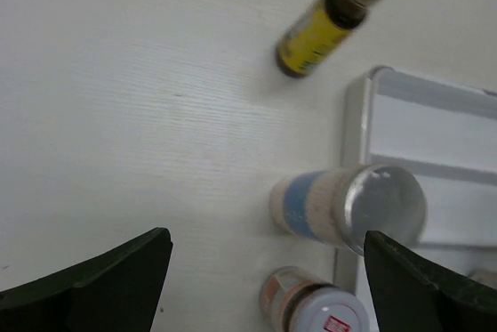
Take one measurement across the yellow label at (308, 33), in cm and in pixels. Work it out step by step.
True size ≈ 3.6 cm
Opposite edges: (297, 22), (328, 54)
Size in pixels = sqrt((328 - 297)^2 + (54 - 22)^2) = 45 px
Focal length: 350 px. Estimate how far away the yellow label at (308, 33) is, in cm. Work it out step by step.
Distance from the camera = focal length * true size / size in pixels = 350 * 3.6 / 45 = 28.0 cm
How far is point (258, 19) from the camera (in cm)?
33.3
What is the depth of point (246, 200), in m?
0.33
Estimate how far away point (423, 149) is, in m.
0.39
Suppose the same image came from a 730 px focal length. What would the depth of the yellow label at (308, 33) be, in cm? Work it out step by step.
Distance from the camera = focal length * true size / size in pixels = 730 * 3.6 / 45 = 58.4 cm
